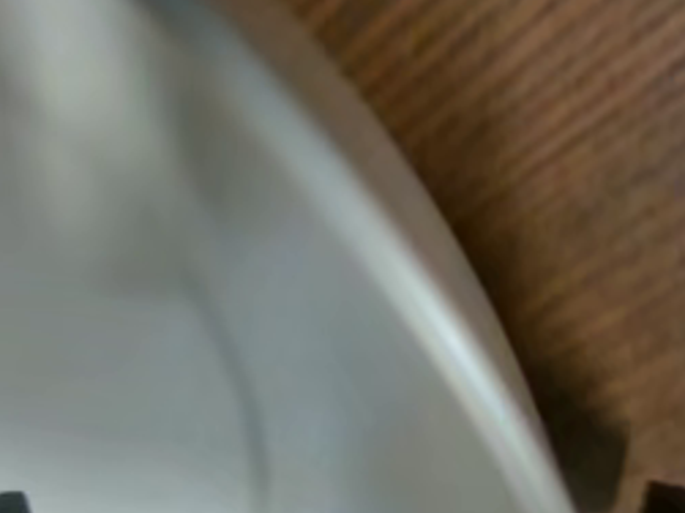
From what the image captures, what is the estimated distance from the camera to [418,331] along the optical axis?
9.5 centimetres

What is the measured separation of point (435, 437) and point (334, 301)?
0.02 m

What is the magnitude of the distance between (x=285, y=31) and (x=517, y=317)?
4.0 cm

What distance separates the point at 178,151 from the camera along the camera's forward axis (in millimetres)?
90

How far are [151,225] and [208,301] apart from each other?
1.1cm

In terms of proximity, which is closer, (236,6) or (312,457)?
(236,6)

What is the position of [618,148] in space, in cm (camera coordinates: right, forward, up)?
(2.7, 8.7, 1.1)

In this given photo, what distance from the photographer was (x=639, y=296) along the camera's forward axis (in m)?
0.10

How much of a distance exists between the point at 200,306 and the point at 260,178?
0.02 metres

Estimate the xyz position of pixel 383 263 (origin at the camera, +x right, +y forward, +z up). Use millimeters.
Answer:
(4, 92, -1)

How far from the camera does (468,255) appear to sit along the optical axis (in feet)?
0.32

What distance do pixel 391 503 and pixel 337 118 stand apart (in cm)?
4.7

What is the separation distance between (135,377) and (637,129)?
6.3 centimetres

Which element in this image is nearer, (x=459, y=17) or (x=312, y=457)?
(x=459, y=17)

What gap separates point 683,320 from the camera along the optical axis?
9.5 cm

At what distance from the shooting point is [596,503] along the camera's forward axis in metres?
0.11

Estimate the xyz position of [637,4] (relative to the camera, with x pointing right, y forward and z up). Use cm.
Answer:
(2.7, 8.0, 2.3)

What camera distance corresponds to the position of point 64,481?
0.390 feet

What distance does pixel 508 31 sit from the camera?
0.275 ft

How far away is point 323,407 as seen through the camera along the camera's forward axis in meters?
0.10
